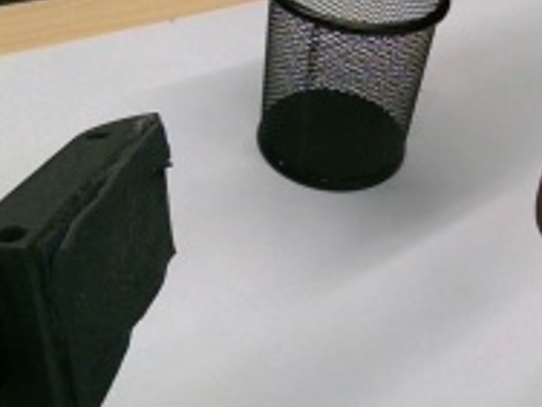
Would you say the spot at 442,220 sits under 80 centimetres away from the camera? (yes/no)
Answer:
Yes.
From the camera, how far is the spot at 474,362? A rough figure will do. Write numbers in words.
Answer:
Twenty-six centimetres.
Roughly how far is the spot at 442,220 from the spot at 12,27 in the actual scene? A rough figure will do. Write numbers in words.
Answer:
Thirty-three centimetres.
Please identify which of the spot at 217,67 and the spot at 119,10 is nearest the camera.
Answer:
The spot at 217,67.
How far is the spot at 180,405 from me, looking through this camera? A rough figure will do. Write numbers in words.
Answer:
Twenty-four centimetres.
